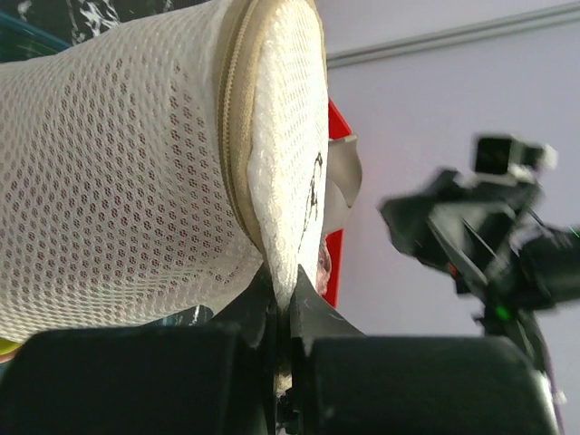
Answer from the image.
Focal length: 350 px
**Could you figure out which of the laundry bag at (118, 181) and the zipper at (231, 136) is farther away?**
The laundry bag

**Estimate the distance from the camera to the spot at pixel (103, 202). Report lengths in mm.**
147 mm

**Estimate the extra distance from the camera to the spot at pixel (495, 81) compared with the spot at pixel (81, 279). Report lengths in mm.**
626 mm

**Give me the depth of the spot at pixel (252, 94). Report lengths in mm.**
103 mm

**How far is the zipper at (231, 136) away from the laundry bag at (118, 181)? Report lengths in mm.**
66 mm

